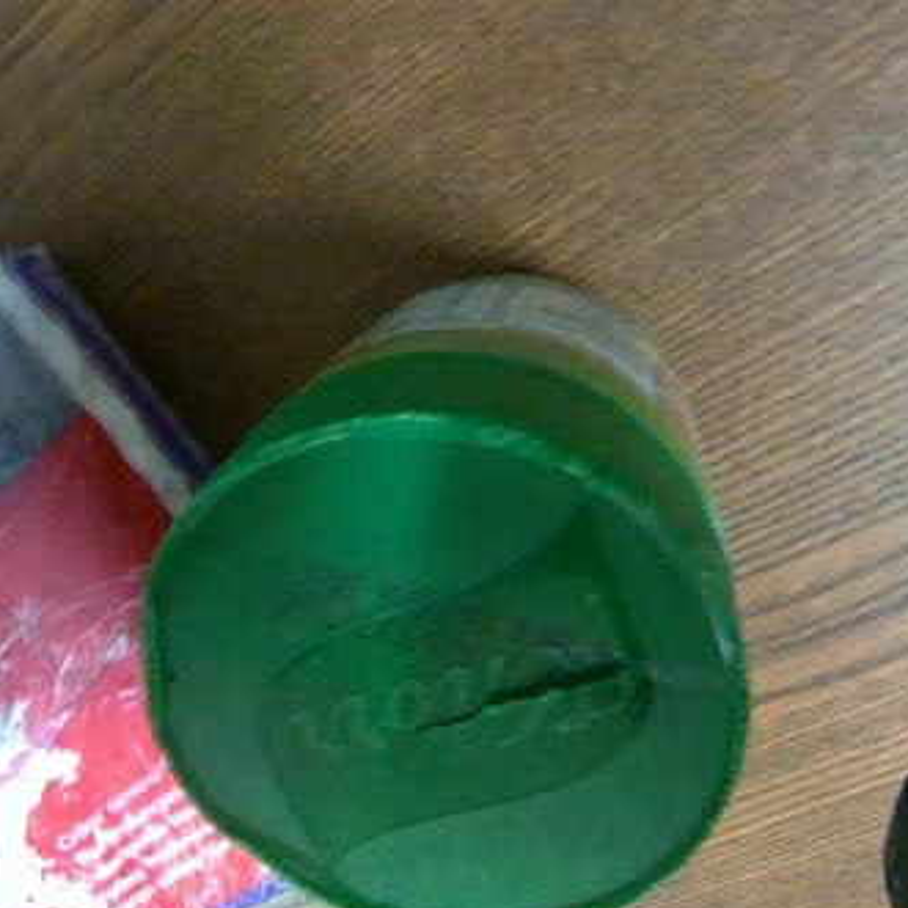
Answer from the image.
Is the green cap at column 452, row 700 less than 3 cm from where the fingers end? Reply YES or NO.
YES
